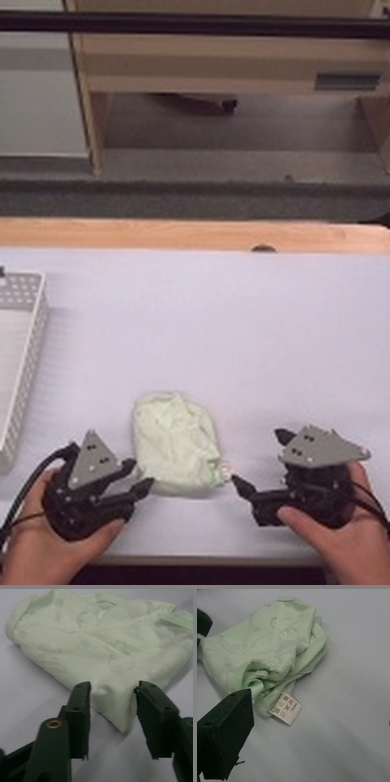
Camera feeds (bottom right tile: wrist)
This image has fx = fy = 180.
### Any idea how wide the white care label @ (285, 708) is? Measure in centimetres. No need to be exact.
~2 cm

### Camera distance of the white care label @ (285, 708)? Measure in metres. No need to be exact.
~0.14 m

